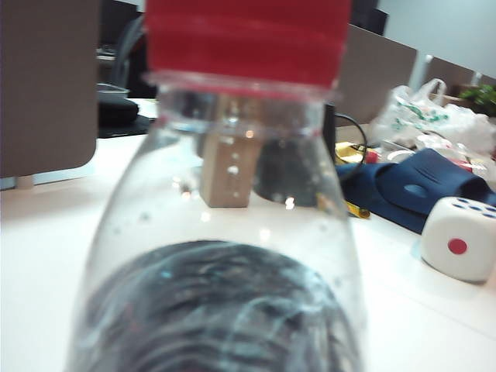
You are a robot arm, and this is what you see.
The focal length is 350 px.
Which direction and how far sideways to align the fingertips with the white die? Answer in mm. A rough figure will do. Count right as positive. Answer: +246
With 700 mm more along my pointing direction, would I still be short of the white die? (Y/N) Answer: N
